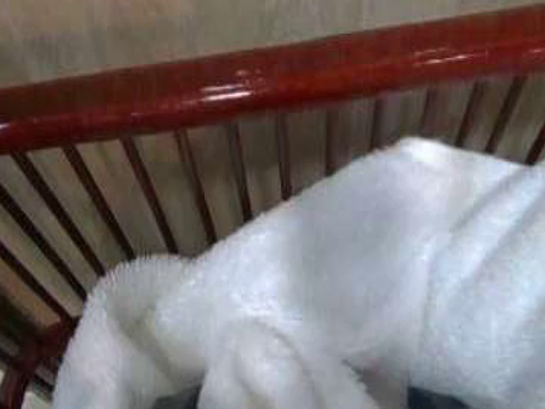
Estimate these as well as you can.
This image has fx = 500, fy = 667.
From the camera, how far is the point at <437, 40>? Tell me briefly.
The point at <437, 40> sits 18.3 centimeters from the camera.
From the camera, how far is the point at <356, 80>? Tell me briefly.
The point at <356, 80> sits 18.4 centimeters from the camera.
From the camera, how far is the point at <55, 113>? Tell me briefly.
The point at <55, 113> sits 18.5 centimeters from the camera.
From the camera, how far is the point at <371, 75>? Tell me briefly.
The point at <371, 75> sits 18.5 centimeters from the camera.
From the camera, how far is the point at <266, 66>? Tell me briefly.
The point at <266, 66> sits 18.4 centimeters from the camera.
